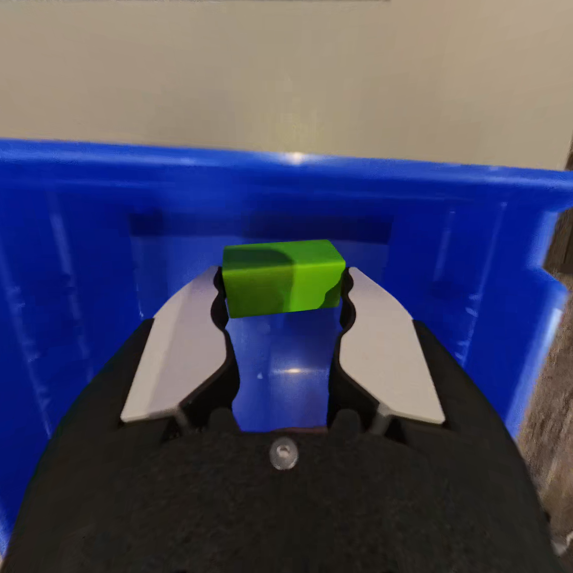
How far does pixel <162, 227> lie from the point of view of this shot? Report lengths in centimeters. 16.4
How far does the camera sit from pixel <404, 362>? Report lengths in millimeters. 73
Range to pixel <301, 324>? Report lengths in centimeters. 19.1
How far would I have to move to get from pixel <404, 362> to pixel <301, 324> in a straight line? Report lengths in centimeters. 12.0
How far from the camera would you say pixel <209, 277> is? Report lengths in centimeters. 11.3
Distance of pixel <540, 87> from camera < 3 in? no
